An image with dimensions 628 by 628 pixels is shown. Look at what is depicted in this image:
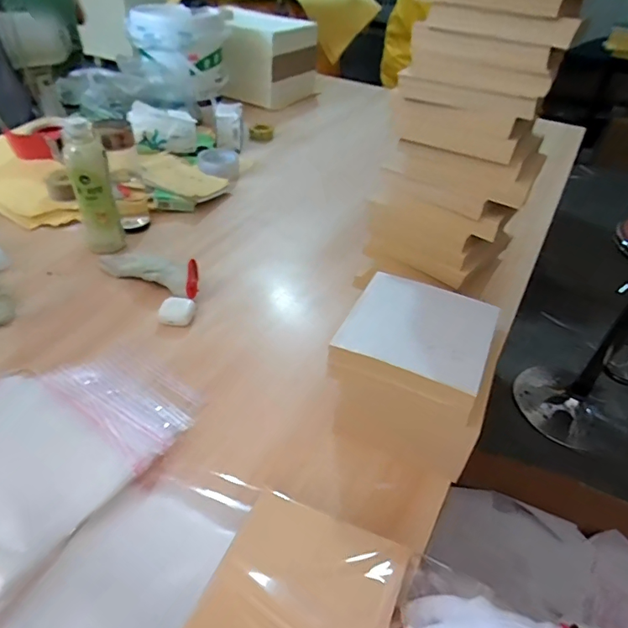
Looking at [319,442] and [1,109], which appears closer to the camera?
[319,442]

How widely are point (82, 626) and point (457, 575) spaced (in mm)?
326

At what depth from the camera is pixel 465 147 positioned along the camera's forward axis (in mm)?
533

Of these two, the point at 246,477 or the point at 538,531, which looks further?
the point at 538,531

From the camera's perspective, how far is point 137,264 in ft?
2.430

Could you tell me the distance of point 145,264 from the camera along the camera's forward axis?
0.733 metres

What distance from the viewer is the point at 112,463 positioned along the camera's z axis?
535 millimetres

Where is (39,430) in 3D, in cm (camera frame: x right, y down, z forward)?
(-31.3, 13.3, 53.6)

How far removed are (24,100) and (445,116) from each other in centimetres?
120.8

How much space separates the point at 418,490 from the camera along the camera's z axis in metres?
0.504

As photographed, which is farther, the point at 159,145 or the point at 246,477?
the point at 159,145

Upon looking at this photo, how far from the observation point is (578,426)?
1.504m

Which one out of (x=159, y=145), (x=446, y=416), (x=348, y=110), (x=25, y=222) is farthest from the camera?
(x=348, y=110)

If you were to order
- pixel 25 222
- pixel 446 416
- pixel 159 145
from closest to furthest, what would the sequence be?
pixel 446 416, pixel 25 222, pixel 159 145

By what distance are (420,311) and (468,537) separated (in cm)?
61.5

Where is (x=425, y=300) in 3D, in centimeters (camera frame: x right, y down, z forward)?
(12.6, -1.5, 53.3)

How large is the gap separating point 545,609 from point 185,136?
120.5 cm

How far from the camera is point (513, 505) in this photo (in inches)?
37.43

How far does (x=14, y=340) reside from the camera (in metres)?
0.632

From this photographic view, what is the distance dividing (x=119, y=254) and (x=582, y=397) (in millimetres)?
1489

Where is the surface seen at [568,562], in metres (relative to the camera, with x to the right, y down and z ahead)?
(0.486, 0.475, 0.894)

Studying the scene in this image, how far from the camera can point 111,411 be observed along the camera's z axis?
532 millimetres

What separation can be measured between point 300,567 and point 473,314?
1.016 ft
